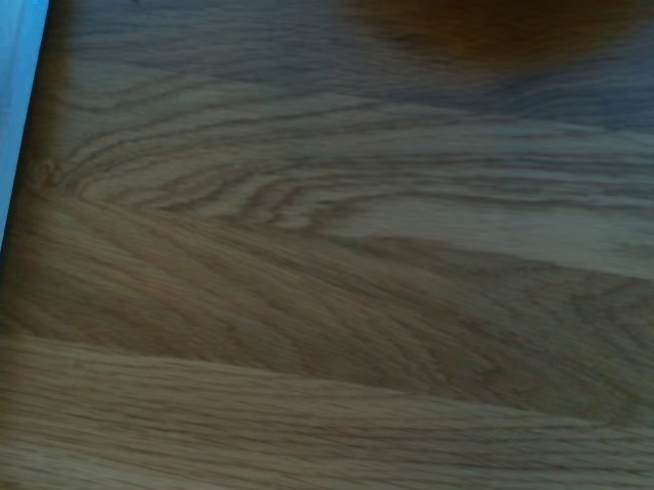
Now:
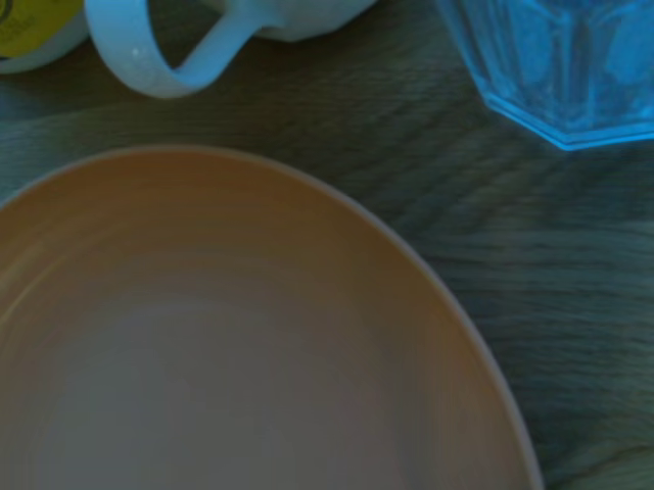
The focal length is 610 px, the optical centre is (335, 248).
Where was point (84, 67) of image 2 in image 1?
out of view
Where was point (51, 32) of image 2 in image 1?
out of view
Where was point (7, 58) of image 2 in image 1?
out of view
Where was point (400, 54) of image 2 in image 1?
out of view
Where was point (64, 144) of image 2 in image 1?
out of view
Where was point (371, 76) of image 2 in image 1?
out of view
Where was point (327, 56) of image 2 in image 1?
out of view
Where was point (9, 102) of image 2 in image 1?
out of view
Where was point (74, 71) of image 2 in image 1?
out of view
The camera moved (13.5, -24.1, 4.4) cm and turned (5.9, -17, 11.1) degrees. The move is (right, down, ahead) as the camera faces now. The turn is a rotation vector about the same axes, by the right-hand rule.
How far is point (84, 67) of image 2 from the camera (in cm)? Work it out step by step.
Match in image 1: out of view, so can't triangulate
Depth ≈ 22.7 cm
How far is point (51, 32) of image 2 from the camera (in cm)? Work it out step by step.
Match in image 1: out of view, so can't triangulate
Depth ≈ 21.0 cm
